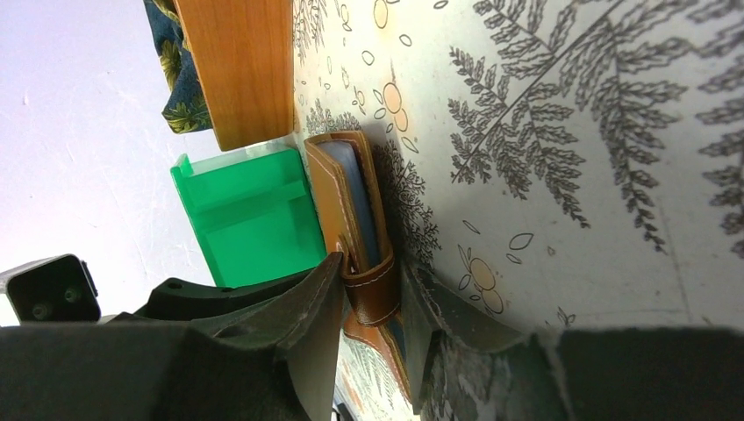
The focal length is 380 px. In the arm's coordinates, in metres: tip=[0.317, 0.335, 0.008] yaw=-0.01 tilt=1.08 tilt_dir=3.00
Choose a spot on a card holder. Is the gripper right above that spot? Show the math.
Card holder: pixel (370, 281)
Going straight down, the gripper lands at: (400, 250)
Gap right in the picture ≈ 0.010 m (measured in the arm's xy plane; from this camera angle, the point appears left of the landing spot)
Gap up in the picture ≈ 0.004 m
Picture right, in the arm's axes = (cos(yaw), sin(yaw)) = (cos(-0.01), sin(-0.01)) = (1.000, -0.010)
Picture up, in the arm's axes = (-sin(yaw), cos(yaw)) = (0.010, 1.000)
Move = gap right * picture right + gap up * picture up = 0.010 * (1.000, -0.010) + 0.004 * (0.010, 1.000) = (0.010, 0.004) m
Goal = tip + move = (0.317, 0.335) + (0.010, 0.004) = (0.327, 0.339) m
Length of the move = sqrt(0.010^2 + 0.004^2) = 0.011 m
Lined up (within 0.02 m)? 0.011 < 0.02, so yes
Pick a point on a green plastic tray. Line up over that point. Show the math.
Green plastic tray: pixel (244, 190)
Going straight down, the gripper lands at: (400, 250)
Gap right in the picture ≈ -0.119 m
Gap up in the picture ≈ -0.038 m (measured in the arm's xy plane; from this camera angle, the point appears above the landing spot)
Picture right, in the arm's axes = (cos(yaw), sin(yaw)) = (cos(-0.01), sin(-0.01)) = (1.000, -0.010)
Picture up, in the arm's axes = (-sin(yaw), cos(yaw)) = (0.010, 1.000)
Move = gap right * picture right + gap up * picture up = -0.119 * (1.000, -0.010) + (-0.038) * (0.010, 1.000) = (-0.119, -0.037) m
Goal = tip + move = (0.317, 0.335) + (-0.119, -0.037) = (0.198, 0.298) m
Length of the move = sqrt((-0.119)^2 + (-0.037)^2) = 0.125 m
Lined up before the move (within 0.02 m)? 0.125 >= 0.02, so no
